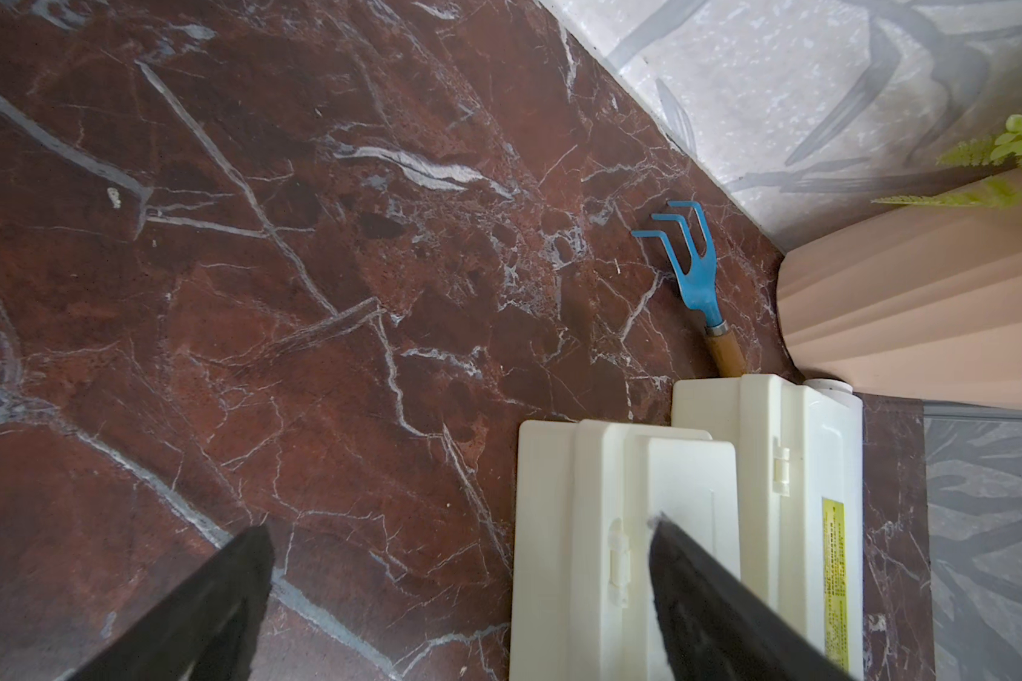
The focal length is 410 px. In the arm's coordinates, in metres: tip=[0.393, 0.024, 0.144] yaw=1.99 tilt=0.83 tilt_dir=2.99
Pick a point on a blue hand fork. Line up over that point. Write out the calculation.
Blue hand fork: pixel (696, 281)
Spot straight below the gripper: (327, 469)
Error right in the picture ≈ 0.300 m
Error up in the picture ≈ 0.128 m
Picture right, in the arm's axes = (cos(yaw), sin(yaw)) = (cos(1.99), sin(1.99)) = (-0.407, 0.913)
Picture up, in the arm's axes = (-sin(yaw), cos(yaw)) = (-0.913, -0.407)
Move = error right · picture right + error up · picture up = 0.300 · (-0.407, 0.913) + 0.128 · (-0.913, -0.407) = (-0.239, 0.222) m
Goal = tip + move = (0.393, 0.024) + (-0.239, 0.222) = (0.154, 0.246) m
Distance to move = √((-0.239)² + 0.222²) = 0.326 m
Lined up to begin with (within 0.02 m)? 0.326 ≥ 0.02, so no
